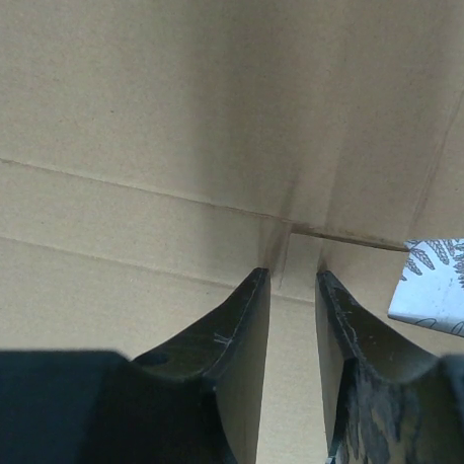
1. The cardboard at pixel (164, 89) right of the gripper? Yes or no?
No.
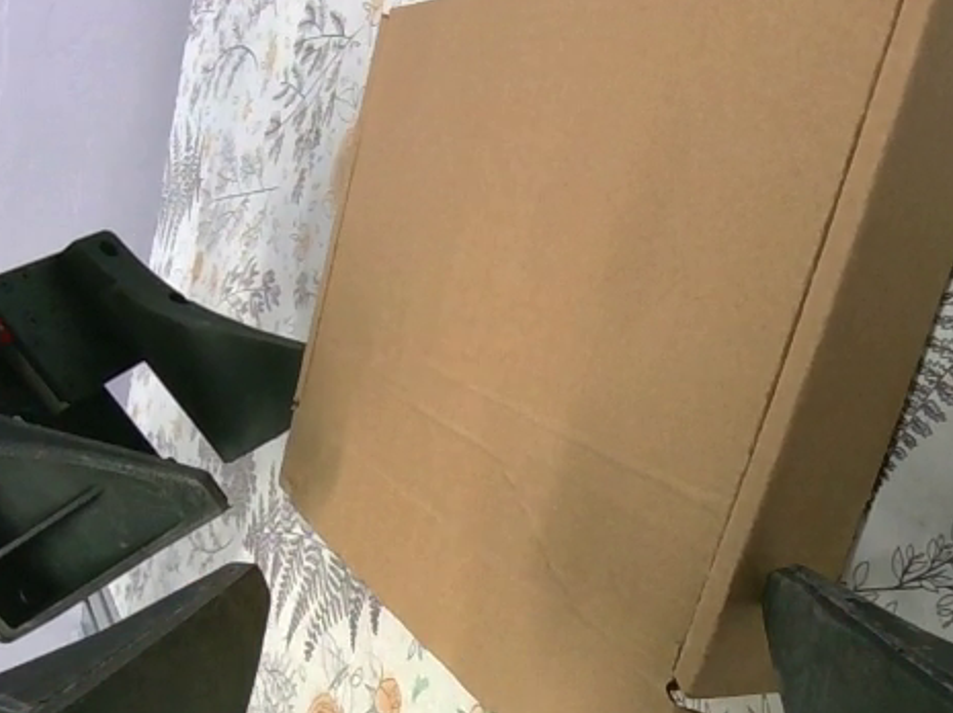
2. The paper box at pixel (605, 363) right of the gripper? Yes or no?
Yes.
